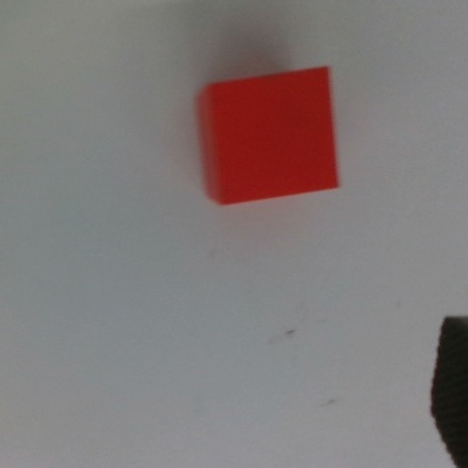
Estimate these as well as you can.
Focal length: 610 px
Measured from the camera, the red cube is 9.6 inches away.
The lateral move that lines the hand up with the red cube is 1.5 inches to the right.
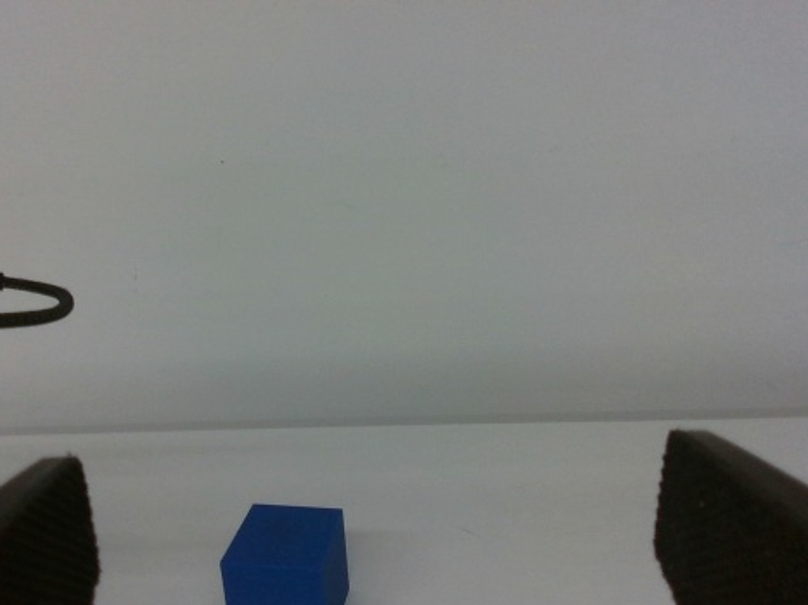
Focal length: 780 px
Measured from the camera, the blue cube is 14.9 inches away.
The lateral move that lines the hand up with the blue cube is 1.4 inches to the left.
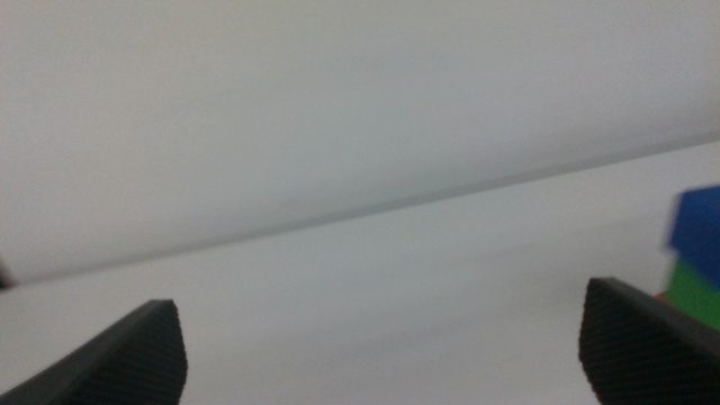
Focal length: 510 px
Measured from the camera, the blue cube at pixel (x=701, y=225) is 13.8 inches away.
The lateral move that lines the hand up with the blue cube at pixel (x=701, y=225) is 9.0 inches to the right.
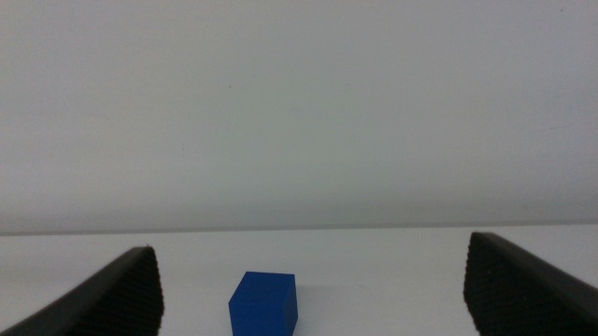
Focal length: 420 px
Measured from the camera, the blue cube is 14.7 inches away.
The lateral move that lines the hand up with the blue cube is 1.4 inches to the left.
